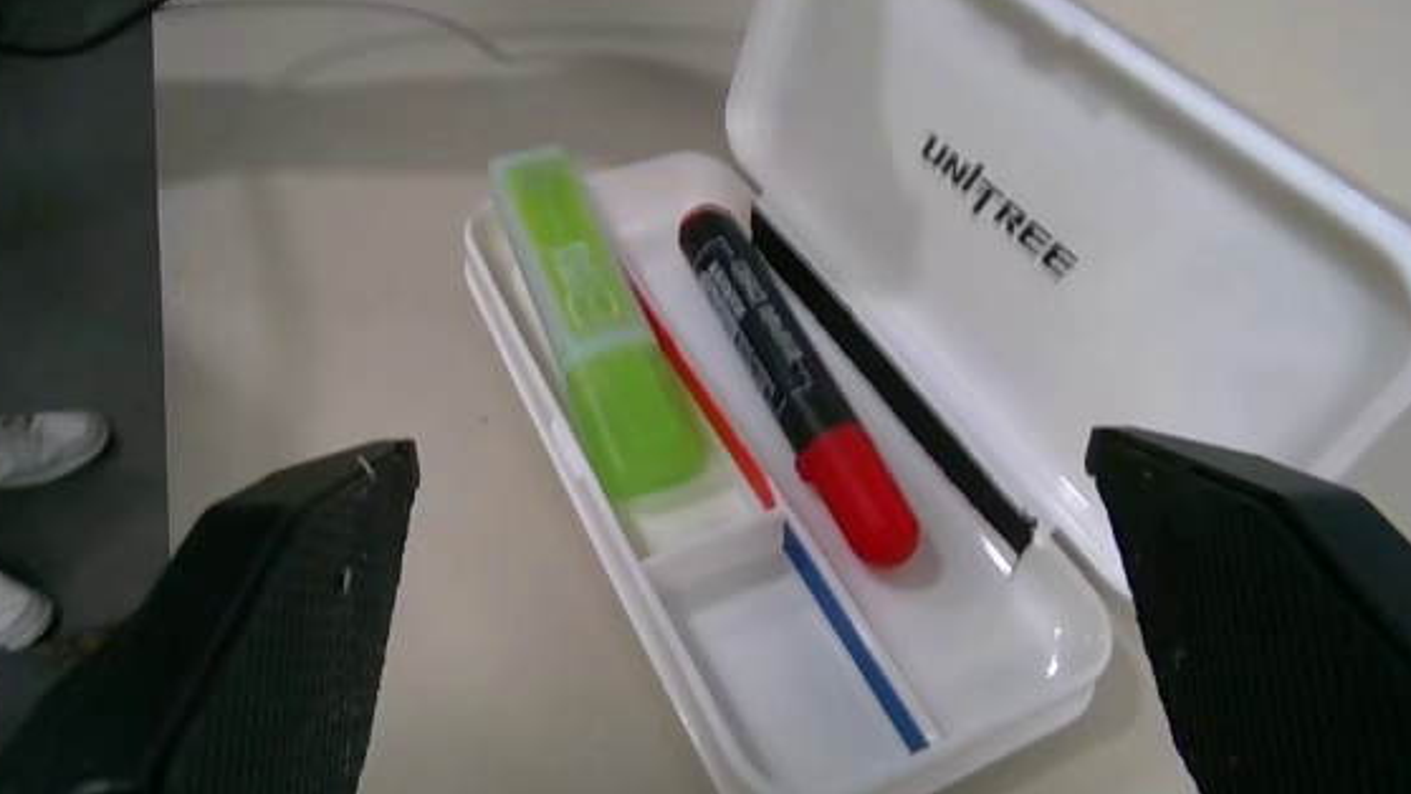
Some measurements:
Q1. Scanning the photo from its left edge to its right, does the centre come after or before the thin black strip?
A1. before

Q2. Which image half, right or left, should the arm drop a lid in so it shares a side with the thin black strip?
A2. right

